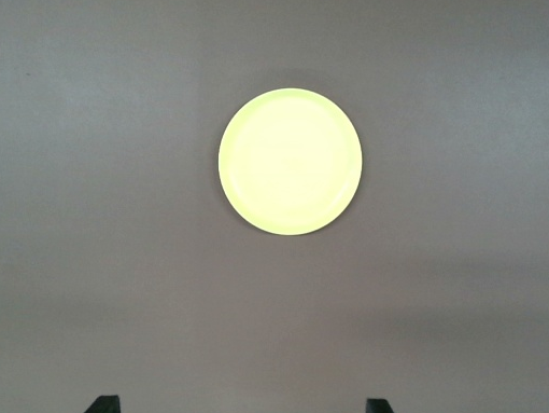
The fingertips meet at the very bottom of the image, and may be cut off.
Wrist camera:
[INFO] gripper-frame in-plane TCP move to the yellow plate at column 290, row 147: 1.3 in right and 6.2 in up.
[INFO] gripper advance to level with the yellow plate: 15.7 in.
